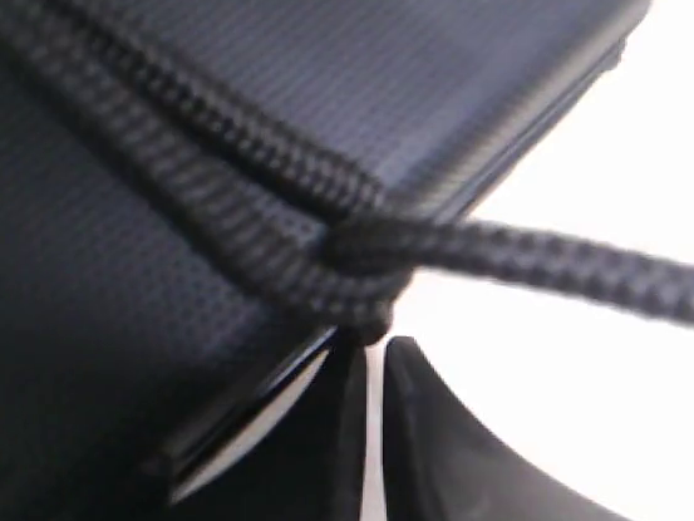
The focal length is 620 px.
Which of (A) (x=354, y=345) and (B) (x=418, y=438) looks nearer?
(B) (x=418, y=438)

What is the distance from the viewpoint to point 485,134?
97 millimetres

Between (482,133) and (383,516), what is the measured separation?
3.44 inches

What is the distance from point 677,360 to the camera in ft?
0.497

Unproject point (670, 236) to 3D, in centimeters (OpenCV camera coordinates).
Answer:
(8.3, -0.6, 15.8)

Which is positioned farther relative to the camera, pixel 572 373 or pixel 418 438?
pixel 572 373

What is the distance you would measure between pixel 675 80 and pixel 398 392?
13.0 centimetres

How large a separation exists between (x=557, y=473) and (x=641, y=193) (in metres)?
0.074

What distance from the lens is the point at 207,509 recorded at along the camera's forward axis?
0.205 ft

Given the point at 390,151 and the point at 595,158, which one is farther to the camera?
the point at 595,158

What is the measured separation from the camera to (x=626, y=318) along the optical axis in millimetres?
152

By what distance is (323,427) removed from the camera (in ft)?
0.273

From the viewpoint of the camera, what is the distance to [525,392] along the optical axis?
14.6cm

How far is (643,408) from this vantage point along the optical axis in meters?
0.148

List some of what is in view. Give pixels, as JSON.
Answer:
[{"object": "case", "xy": [331, 63]}, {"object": "braided cord", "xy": [357, 256]}]

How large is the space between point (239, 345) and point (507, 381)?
0.261 ft

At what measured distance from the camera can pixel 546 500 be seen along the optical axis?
0.064 meters

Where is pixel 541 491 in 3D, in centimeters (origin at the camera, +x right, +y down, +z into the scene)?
(2.1, 2.4, 6.7)
